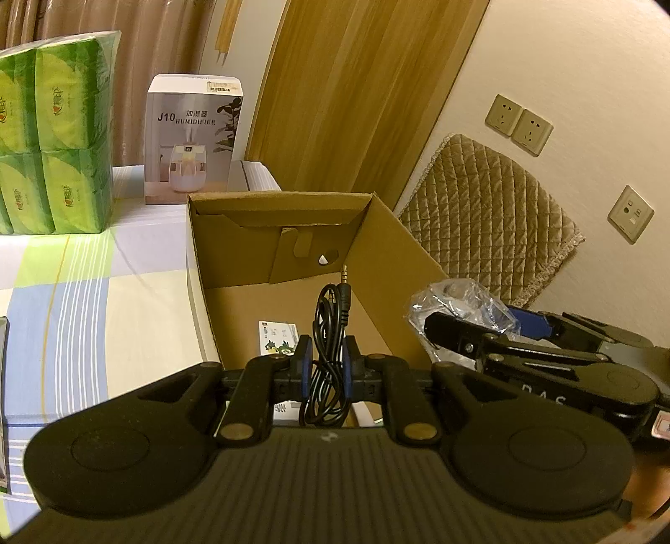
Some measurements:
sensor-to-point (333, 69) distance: 535 millimetres
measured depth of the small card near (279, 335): 294 millimetres
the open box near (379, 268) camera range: 366 millimetres
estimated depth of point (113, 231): 356 millimetres
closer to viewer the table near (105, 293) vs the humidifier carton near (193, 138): the table
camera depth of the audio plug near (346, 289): 168 millimetres
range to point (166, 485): 40 millimetres
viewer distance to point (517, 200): 575 millimetres
